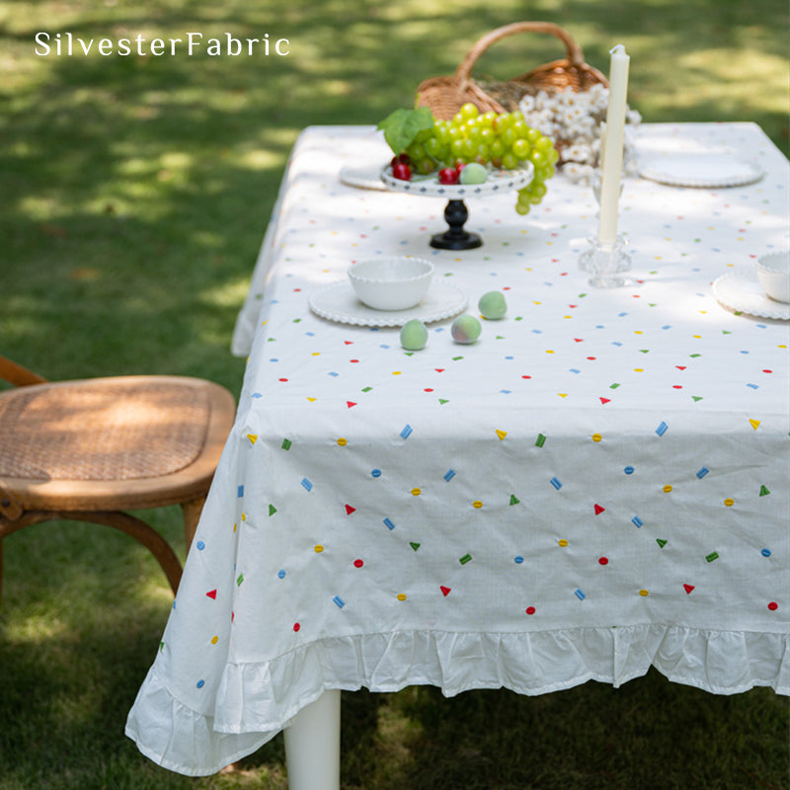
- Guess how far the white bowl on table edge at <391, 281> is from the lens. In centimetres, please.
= 208.0
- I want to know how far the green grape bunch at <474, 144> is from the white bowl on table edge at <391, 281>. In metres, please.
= 0.385
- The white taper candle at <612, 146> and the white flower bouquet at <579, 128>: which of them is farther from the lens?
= white flower bouquet
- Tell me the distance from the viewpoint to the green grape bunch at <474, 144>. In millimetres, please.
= 2365
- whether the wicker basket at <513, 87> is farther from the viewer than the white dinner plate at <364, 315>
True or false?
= true
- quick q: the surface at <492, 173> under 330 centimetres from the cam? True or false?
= true
